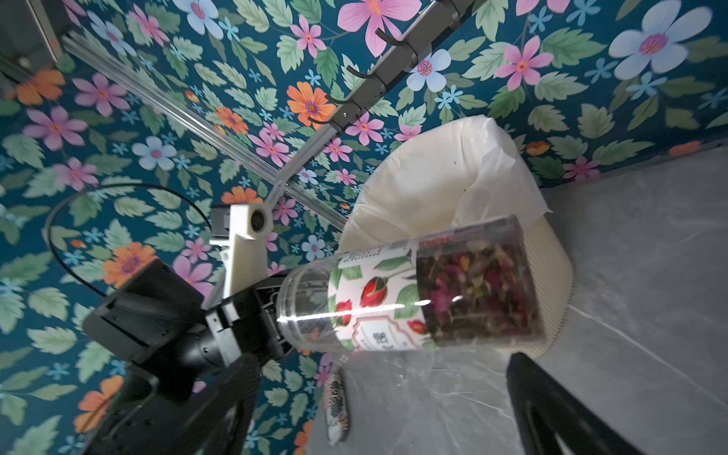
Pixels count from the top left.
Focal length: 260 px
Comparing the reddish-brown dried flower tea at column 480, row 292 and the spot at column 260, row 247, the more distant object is the spot at column 260, row 247.
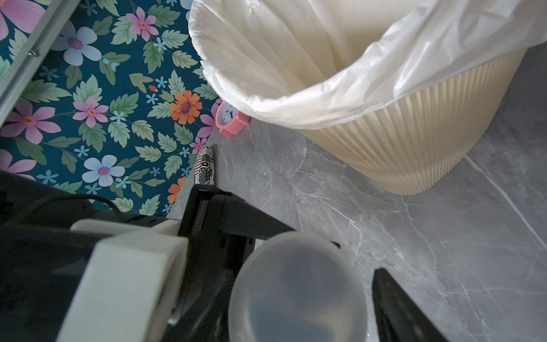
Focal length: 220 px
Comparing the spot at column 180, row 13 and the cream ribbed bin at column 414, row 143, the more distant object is the spot at column 180, row 13.
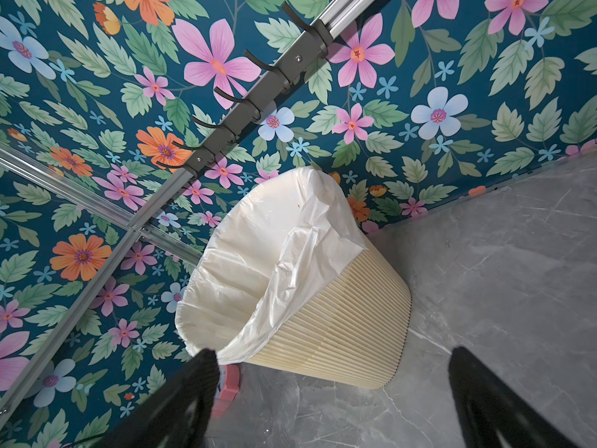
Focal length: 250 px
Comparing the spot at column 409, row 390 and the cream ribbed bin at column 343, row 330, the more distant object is the spot at column 409, row 390.
